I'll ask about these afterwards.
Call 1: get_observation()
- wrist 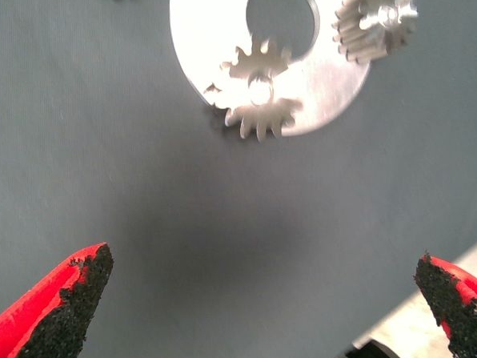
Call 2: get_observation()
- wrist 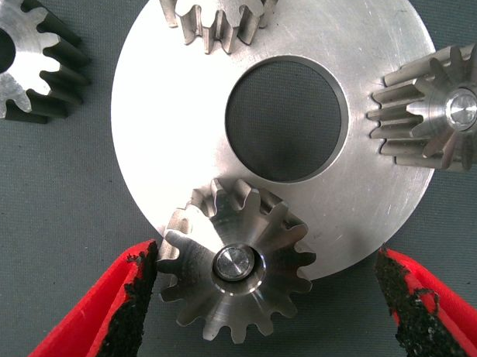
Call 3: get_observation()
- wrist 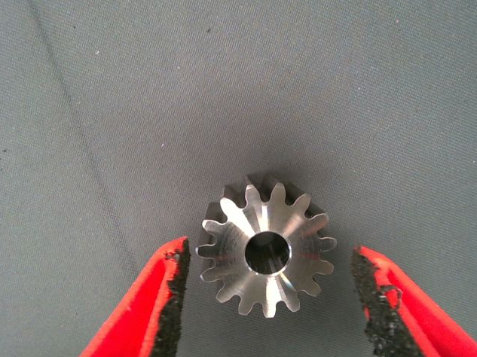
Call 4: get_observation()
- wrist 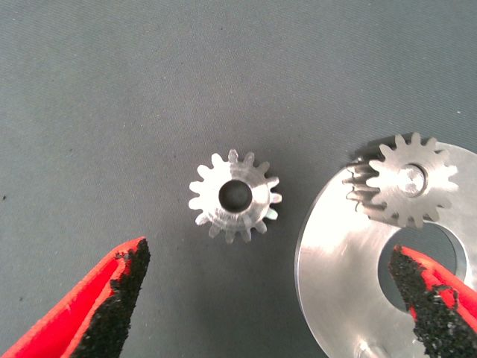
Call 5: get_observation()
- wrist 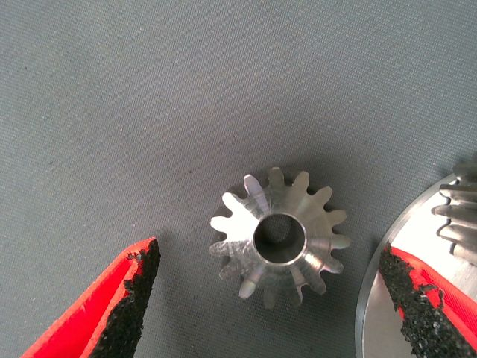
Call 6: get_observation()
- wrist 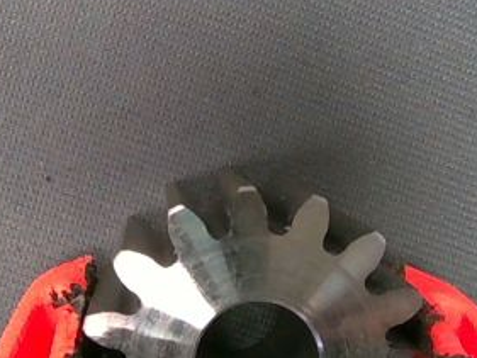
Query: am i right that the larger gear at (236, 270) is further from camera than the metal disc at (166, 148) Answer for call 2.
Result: No.
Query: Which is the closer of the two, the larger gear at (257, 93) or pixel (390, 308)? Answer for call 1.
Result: The larger gear at (257, 93).
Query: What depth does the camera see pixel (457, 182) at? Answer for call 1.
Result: Approximately 10.7 in.
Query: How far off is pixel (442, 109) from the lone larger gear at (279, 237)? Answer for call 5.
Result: Approximately 3.0 in.
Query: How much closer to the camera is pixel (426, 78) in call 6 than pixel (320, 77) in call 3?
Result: 0.9 in.
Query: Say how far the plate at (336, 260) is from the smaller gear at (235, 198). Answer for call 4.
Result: Approximately 2.6 in.
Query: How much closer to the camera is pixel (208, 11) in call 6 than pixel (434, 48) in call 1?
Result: 5.6 in.
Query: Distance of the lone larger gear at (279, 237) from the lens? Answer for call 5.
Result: Approximately 4.2 in.
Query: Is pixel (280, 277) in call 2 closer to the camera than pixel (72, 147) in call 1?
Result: Yes.
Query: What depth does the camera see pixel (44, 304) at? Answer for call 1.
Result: Approximately 2.7 in.
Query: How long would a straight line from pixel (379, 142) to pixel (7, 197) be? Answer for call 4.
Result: Approximately 7.4 in.
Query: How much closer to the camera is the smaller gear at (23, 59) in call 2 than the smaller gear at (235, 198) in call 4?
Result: 1.7 in.
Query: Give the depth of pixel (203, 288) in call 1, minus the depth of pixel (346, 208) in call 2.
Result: 3.2 in.
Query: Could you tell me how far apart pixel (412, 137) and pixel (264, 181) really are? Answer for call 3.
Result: Approximately 3.1 in.
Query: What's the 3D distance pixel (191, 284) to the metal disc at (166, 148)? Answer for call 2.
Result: Approximately 2.1 in.
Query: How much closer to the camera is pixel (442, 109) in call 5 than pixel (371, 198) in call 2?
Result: 1.1 in.
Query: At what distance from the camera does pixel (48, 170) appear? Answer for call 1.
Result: Approximately 6.7 in.
